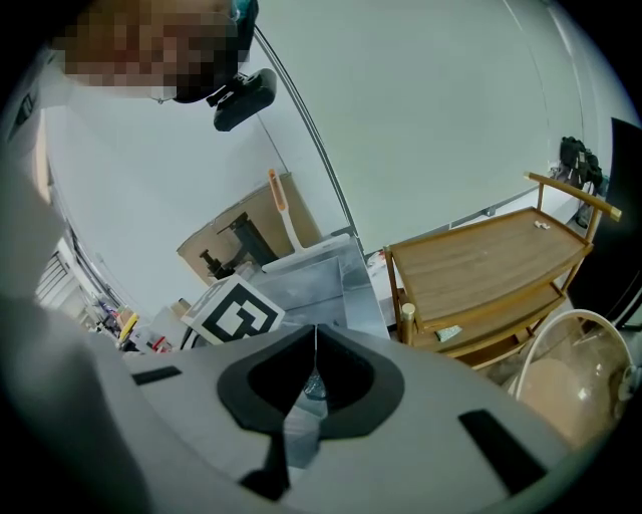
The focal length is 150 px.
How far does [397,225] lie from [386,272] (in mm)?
242

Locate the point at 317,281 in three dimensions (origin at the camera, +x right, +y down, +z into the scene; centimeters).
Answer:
(-0.8, 7.2, 37.5)

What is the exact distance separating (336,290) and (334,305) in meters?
0.042

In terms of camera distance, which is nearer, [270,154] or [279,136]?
[279,136]

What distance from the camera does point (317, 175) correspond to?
372 millimetres

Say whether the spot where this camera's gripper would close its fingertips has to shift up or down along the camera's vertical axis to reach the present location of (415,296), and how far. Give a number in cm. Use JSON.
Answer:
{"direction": "down", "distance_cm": 4.6}

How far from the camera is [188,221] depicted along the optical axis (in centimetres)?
45.6

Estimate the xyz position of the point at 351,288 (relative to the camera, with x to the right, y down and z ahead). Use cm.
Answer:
(5.1, 5.9, 24.2)

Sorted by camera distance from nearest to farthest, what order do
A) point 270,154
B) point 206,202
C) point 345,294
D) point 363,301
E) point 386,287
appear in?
point 363,301 < point 345,294 < point 270,154 < point 206,202 < point 386,287

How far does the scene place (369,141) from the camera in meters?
0.489

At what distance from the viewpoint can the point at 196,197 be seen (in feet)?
1.355

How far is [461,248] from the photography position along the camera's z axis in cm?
34.2

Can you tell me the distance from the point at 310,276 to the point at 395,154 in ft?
1.905

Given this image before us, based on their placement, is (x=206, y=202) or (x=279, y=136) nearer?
(x=279, y=136)

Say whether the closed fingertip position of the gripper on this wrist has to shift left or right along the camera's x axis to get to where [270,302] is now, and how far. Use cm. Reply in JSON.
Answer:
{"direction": "left", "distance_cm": 4.4}

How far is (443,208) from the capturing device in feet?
2.054

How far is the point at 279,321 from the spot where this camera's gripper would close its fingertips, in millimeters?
51

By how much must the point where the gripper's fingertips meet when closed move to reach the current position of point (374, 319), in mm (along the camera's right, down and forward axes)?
(77, 35, 76)

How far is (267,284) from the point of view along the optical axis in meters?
0.385

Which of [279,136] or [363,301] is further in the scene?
[279,136]

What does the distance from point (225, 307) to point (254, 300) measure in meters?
0.028

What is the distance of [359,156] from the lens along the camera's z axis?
0.526 metres

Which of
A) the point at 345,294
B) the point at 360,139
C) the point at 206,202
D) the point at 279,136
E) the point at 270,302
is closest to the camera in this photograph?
the point at 270,302

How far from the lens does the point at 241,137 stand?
329 mm

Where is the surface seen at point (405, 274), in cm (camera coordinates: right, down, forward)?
(22.3, 5.7, 36.5)

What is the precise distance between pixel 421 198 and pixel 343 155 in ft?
1.352

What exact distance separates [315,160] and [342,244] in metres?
0.227
